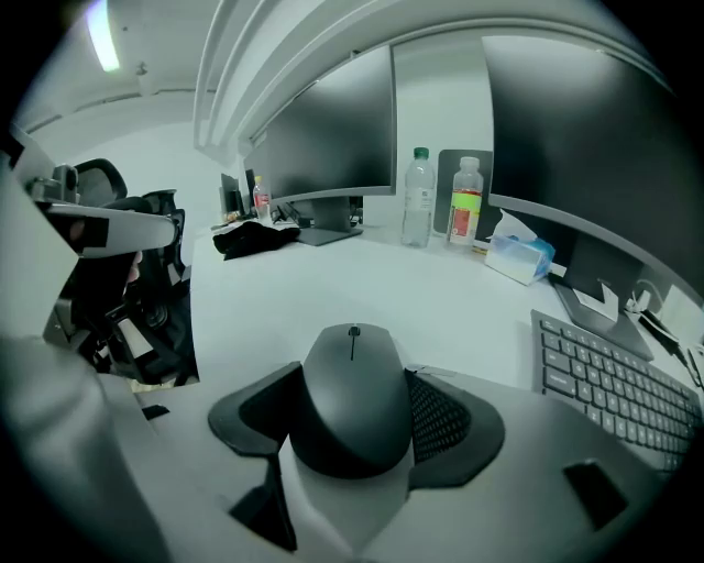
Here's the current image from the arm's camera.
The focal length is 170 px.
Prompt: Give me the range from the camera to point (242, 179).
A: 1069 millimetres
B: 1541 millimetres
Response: B: 1541 millimetres

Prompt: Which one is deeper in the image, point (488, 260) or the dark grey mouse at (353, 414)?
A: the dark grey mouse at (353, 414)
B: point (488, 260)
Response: B: point (488, 260)

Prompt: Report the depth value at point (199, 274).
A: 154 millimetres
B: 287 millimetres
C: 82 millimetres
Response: B: 287 millimetres

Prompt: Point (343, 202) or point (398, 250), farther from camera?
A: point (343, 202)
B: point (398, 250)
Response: A: point (343, 202)

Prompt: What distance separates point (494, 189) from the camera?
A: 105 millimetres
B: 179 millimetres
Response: B: 179 millimetres

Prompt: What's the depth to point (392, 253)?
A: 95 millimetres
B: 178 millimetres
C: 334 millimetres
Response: C: 334 millimetres

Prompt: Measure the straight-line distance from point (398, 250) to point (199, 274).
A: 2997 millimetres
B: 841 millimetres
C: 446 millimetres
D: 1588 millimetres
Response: C: 446 millimetres

